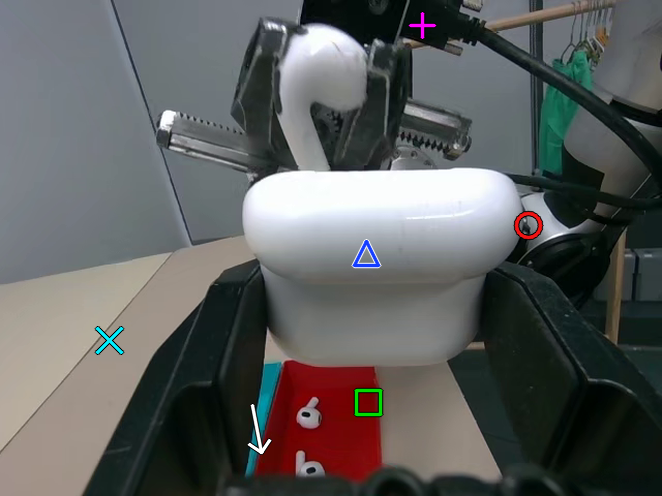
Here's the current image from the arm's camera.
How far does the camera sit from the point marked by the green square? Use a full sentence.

From the viewpoint of this photo, the point marked by the green square is 30.8 cm away.

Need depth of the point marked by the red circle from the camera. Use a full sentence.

The photo places the point marked by the red circle at a depth of 30.8 cm.

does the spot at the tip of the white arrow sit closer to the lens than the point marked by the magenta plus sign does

no

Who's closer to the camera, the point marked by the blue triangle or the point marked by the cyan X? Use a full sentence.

For the point marked by the blue triangle versus the point marked by the cyan X, closer to the camera is the point marked by the blue triangle.

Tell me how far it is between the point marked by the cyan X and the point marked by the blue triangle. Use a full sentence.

In the real scene, the point marked by the cyan X and the point marked by the blue triangle are separated by 51.0 cm, point to point.

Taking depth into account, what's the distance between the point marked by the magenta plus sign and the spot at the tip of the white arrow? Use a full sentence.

The real-world distance between the point marked by the magenta plus sign and the spot at the tip of the white arrow is approximately 24.8 cm.

